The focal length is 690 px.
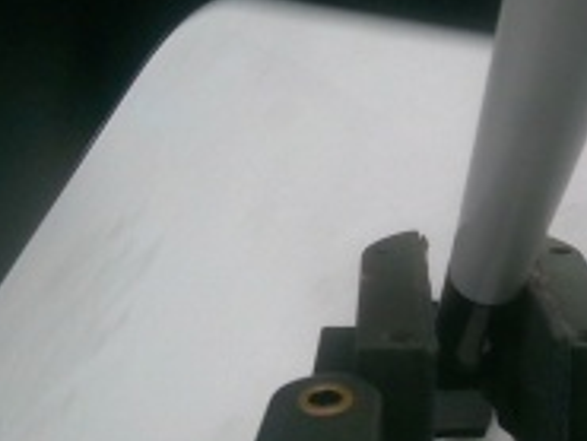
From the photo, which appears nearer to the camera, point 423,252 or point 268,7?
point 423,252

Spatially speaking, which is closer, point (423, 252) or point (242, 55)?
point (423, 252)

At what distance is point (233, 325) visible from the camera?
0.545 feet

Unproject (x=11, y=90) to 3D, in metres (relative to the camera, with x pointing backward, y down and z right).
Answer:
(-0.919, -0.158, -0.340)

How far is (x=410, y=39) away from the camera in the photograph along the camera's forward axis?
173 mm

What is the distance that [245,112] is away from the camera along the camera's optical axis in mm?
202

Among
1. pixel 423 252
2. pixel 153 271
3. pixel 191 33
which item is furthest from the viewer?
pixel 191 33

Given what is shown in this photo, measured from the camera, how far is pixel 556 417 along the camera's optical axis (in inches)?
2.84

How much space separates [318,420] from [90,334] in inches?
5.72

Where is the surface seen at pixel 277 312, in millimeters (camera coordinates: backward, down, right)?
(-159, 21, -3)

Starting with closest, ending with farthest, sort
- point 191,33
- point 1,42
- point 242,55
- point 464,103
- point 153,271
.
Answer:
point 464,103 → point 153,271 → point 242,55 → point 191,33 → point 1,42

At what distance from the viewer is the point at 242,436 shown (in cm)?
14.9

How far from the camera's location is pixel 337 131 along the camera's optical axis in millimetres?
174

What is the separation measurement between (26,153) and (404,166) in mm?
869

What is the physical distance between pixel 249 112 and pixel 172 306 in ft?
0.19

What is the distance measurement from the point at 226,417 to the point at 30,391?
0.260 feet

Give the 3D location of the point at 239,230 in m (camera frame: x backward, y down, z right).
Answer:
(-0.180, 0.003, -0.013)

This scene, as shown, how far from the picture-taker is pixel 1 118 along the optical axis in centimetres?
91.7

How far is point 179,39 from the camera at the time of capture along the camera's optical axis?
246mm

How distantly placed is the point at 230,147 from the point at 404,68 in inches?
2.22

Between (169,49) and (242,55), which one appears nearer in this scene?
(242,55)

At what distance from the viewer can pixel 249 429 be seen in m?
0.15
